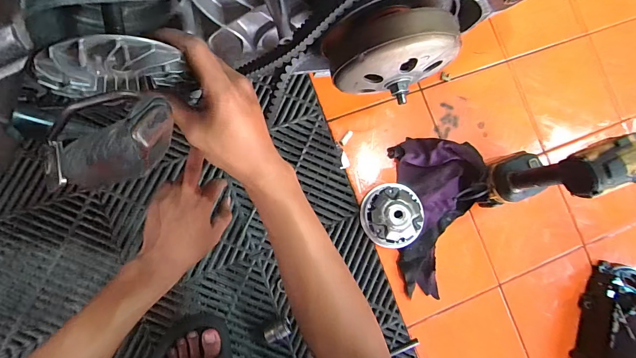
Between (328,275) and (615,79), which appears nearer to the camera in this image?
(328,275)

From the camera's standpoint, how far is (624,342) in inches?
22.06

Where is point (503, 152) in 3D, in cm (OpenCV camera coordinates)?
(37.2, -5.3, 65.9)

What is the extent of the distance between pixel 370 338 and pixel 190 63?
30.8 cm

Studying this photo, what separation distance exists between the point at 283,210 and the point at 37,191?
0.464 m

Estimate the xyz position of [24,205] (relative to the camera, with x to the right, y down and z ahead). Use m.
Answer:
(-0.469, 0.042, 0.523)

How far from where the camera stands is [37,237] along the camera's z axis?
20.61 inches

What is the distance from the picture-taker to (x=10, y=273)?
20.25 inches

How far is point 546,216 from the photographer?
0.651m

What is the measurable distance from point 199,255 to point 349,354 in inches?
8.43

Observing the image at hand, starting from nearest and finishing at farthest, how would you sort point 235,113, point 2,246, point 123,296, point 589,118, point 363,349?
point 235,113 → point 363,349 → point 123,296 → point 2,246 → point 589,118

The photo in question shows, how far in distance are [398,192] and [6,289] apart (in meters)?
0.647

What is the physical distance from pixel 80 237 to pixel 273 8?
1.570 feet

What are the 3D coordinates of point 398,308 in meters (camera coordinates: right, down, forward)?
(0.143, 0.231, 0.584)

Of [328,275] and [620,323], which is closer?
[328,275]

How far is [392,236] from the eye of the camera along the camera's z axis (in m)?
0.557

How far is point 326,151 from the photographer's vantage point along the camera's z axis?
60.2cm

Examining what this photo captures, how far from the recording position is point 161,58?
25.8 cm

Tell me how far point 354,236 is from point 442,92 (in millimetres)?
334

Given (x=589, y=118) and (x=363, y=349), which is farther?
(x=589, y=118)

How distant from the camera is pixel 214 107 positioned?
0.273 metres

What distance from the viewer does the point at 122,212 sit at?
1.771 ft

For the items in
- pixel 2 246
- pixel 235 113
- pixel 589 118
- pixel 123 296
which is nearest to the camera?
pixel 235 113
